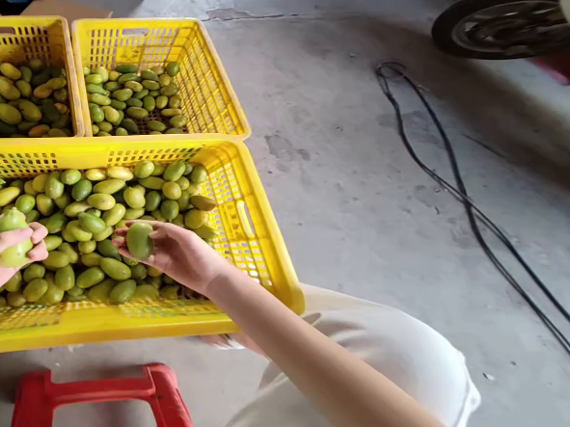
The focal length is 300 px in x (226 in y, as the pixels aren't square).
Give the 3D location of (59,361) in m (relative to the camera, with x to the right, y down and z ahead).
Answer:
(-0.430, 0.436, 0.595)

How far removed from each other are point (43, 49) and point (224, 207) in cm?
73.6

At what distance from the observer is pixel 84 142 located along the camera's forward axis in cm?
46.6

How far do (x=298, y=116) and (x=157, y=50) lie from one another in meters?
0.541

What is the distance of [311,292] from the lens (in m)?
0.589

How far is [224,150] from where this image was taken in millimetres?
612

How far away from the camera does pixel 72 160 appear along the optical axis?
1.638 ft

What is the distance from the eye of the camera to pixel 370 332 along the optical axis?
0.417m

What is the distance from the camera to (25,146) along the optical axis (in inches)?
15.95

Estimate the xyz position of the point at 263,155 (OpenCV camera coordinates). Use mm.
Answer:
(-38, -221, 989)

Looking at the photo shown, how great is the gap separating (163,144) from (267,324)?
39.5cm

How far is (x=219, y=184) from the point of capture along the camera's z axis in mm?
677

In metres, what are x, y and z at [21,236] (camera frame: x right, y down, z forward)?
(-0.231, 0.043, 0.234)

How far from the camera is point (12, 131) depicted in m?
0.564

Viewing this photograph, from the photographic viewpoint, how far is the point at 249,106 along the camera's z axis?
1.021 meters
